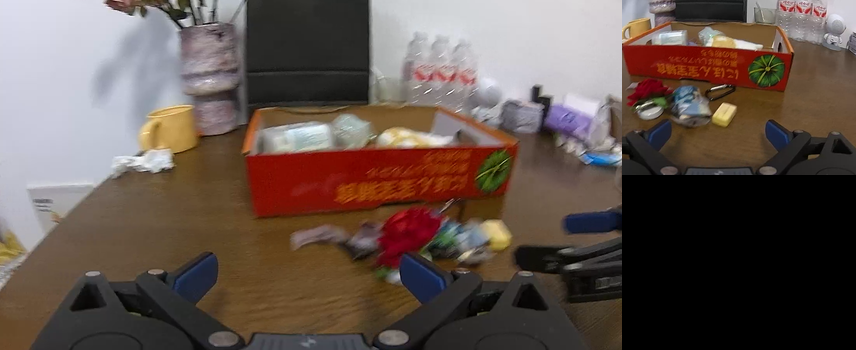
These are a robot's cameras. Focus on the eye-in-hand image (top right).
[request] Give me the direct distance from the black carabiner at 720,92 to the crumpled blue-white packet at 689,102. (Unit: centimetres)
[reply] 7.2 centimeters
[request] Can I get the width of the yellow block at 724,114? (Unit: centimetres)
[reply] 2.5 centimeters
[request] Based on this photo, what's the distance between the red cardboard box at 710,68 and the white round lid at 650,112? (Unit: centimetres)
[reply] 12.3 centimeters
